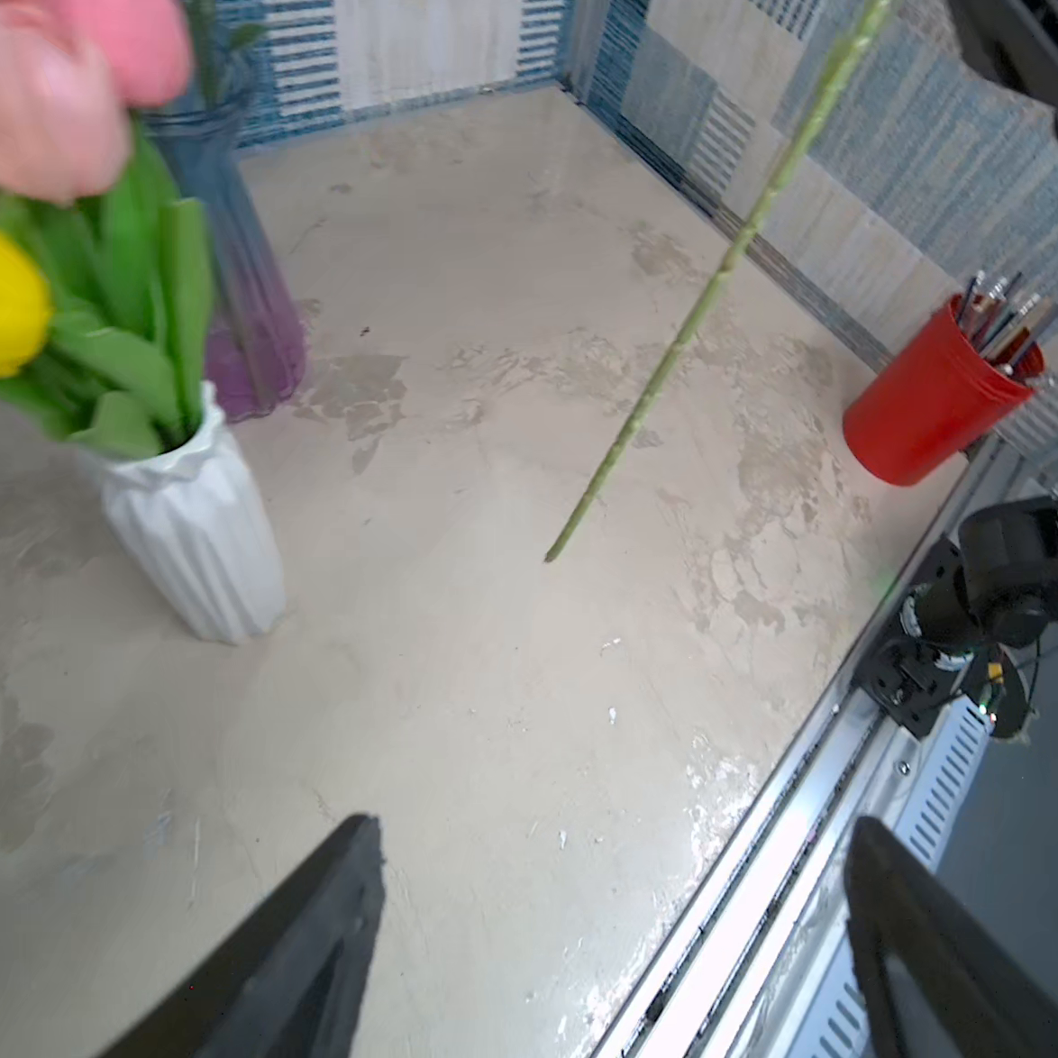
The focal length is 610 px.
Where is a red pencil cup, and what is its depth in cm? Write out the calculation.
Position in the image: (939, 395)
Edges: (854, 455), (979, 356)
Size in the image = sqrt((979 - 854)^2 + (455 - 356)^2) = 159 px
Real size: about 14.8 cm
Distance = focal length * real size / size in the image = 610 * 14.8 / 159 = 56.8 cm
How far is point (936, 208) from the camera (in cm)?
65.6
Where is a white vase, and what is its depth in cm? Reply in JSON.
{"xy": [182, 504], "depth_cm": 26.0}
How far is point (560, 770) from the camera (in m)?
0.40
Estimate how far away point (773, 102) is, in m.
0.72
